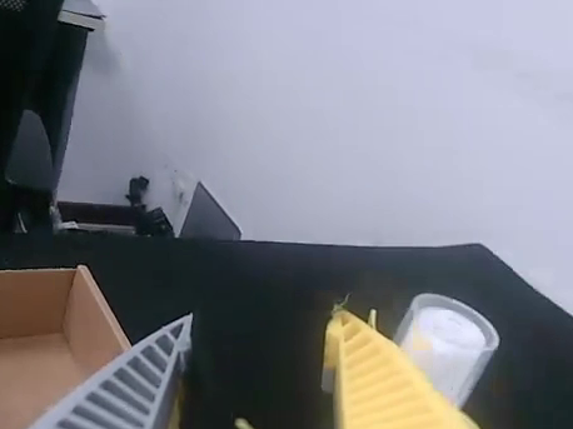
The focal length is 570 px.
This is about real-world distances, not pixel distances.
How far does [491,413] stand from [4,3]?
0.521m

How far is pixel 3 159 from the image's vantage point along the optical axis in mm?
588

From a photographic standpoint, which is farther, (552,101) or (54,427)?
(552,101)

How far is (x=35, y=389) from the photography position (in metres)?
0.326

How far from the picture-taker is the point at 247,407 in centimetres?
38.2

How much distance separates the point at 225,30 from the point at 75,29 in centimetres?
48.5

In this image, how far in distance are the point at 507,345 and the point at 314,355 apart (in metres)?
0.246

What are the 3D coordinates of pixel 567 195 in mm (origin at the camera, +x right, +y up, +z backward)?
(342, 23, -715)

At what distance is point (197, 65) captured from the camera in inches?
52.81

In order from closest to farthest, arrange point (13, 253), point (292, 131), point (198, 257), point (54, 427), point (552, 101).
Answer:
point (54, 427) → point (13, 253) → point (198, 257) → point (552, 101) → point (292, 131)

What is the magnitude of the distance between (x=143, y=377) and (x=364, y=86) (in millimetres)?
896

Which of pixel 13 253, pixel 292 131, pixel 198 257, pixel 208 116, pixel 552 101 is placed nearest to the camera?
pixel 13 253

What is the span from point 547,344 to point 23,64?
1.984 feet

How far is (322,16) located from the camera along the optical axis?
1.014m

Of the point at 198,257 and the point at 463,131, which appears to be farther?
the point at 463,131

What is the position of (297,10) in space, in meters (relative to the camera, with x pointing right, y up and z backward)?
(0.019, 0.377, -1.063)

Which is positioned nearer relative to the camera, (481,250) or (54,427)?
(54,427)

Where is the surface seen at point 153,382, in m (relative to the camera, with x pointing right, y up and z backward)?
(-0.024, -0.030, -0.102)

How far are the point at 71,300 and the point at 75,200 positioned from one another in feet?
5.102

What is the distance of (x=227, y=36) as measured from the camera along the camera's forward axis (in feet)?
4.057

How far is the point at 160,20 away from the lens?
1.447m

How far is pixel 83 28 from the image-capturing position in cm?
148.3

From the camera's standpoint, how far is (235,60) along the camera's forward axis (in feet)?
4.003
